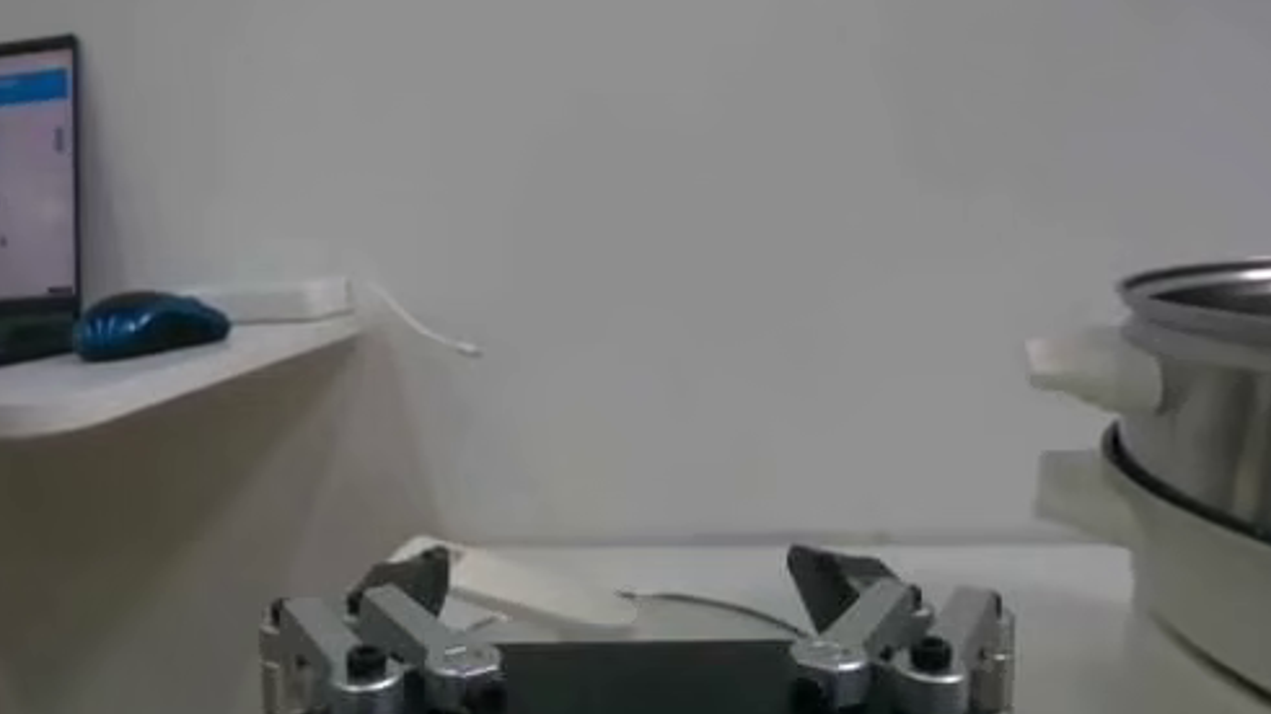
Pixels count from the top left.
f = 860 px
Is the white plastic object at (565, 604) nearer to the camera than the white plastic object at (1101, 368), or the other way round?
The white plastic object at (1101, 368)
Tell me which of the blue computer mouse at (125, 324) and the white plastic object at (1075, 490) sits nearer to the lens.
The white plastic object
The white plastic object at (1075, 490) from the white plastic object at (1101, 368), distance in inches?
2.6 in
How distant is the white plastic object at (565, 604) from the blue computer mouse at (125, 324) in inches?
12.2 in
